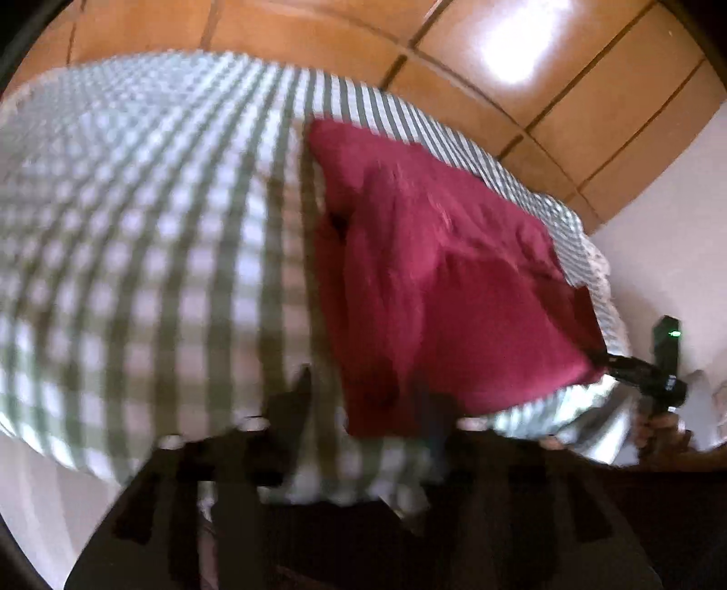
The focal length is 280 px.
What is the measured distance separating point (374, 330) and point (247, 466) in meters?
0.084

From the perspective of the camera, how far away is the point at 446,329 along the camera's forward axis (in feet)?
0.532

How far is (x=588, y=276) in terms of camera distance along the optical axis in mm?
678

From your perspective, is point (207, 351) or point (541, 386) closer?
point (207, 351)

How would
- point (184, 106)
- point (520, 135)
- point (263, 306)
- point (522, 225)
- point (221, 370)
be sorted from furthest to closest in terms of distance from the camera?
point (520, 135)
point (522, 225)
point (184, 106)
point (263, 306)
point (221, 370)

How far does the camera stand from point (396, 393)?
0.121m

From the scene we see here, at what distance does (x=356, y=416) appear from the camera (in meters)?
0.122

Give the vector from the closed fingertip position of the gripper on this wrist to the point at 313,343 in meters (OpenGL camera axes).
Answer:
(-0.026, 0.015, -0.018)

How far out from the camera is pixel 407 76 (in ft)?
1.454

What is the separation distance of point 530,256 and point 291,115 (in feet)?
1.171

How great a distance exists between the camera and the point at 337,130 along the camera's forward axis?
258 millimetres

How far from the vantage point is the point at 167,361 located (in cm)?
10.6

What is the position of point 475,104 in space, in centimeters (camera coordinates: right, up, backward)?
(26.8, 48.0, -50.3)

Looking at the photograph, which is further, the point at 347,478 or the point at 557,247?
the point at 557,247

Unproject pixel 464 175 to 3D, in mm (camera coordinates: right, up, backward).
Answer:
(140, 179, -341)

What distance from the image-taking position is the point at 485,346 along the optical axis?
0.539 feet

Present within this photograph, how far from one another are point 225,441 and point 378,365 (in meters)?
0.074

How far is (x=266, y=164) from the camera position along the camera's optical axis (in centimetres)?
20.9

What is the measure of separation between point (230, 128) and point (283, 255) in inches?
6.61

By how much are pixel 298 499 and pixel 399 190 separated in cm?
17.8

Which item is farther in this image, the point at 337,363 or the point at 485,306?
the point at 485,306

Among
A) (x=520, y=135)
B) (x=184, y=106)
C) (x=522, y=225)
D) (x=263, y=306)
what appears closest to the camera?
(x=263, y=306)

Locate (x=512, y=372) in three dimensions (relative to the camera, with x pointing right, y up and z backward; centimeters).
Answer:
(9.8, -4.3, -16.2)

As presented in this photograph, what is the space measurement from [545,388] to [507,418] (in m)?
0.038

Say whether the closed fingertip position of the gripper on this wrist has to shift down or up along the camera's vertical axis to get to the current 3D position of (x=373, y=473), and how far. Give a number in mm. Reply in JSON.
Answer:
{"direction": "down", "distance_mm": 50}

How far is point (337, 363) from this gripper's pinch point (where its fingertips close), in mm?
21

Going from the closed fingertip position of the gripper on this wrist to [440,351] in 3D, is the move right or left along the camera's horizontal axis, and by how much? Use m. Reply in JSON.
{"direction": "right", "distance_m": 0.043}
